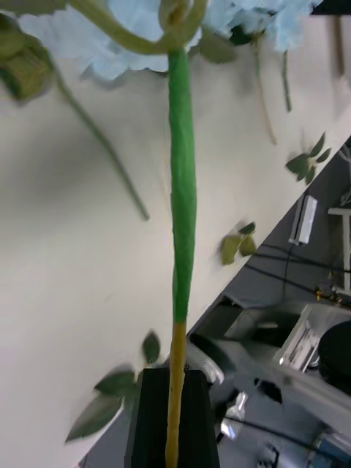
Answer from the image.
How wide is the large leaf seen at column 117, row 384 where the fingers would close on it? Answer: 1.1 in
Which of the stem seen at column 256, row 53 or the large leaf seen at column 117, row 384 is the shorter distance from the camera? Answer: The large leaf
longest dimension the green leaf seen at column 150, row 346 Answer: 1.8 in
